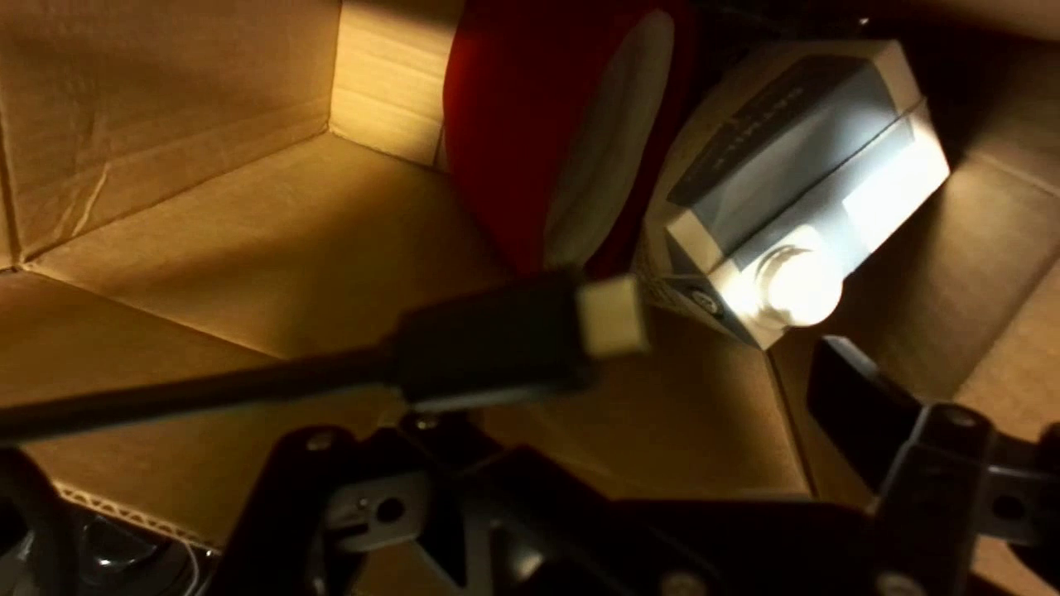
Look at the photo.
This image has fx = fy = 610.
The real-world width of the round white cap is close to 0.027 meters.
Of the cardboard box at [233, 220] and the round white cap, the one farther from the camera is the cardboard box.
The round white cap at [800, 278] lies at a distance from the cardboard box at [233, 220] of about 0.246 meters.
